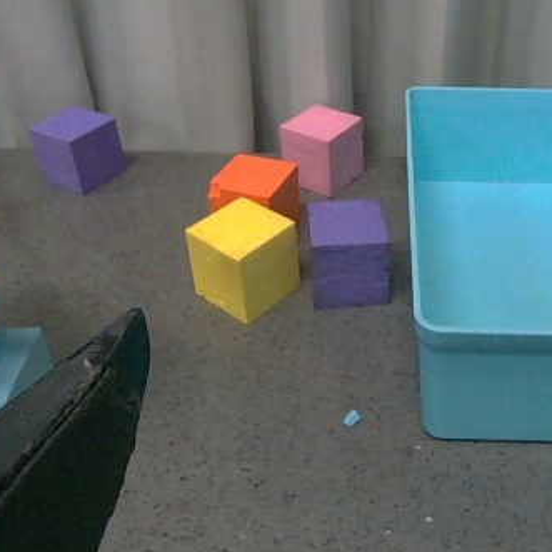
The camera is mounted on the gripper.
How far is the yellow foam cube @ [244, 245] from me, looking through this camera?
475 mm
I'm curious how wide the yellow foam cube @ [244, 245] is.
81 mm
